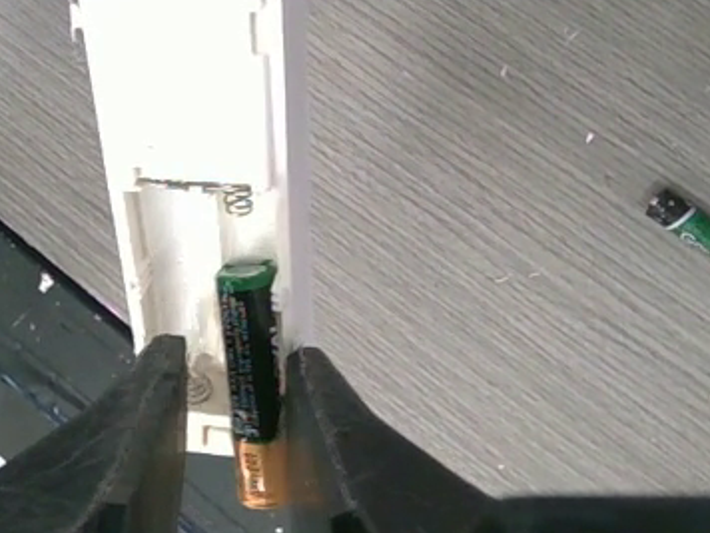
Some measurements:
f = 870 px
point (601, 262) depth (from camera) (centimetres): 30
distance camera to point (667, 68) (centimetres): 27
point (683, 356) depth estimate (centimetres): 30
point (451, 386) range from camera (centimetres): 33
camera-to-point (669, 358) distance (centimetres): 30
measured depth of point (262, 182) (centimetres): 13
point (54, 158) distance to camera (centimetres): 35
